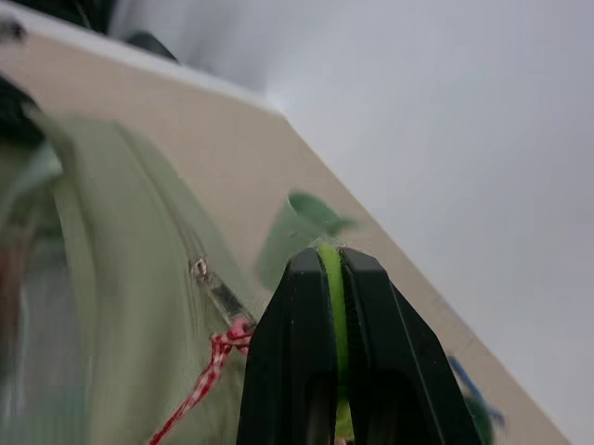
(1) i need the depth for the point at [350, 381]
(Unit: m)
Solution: I'd say 0.068 m.
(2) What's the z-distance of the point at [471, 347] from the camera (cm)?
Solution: 55.9 cm.
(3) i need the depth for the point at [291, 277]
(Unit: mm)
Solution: 76 mm.
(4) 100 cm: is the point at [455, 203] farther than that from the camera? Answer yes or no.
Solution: no
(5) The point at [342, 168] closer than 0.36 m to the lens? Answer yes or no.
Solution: no
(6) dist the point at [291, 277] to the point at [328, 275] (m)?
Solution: Around 0.010 m.
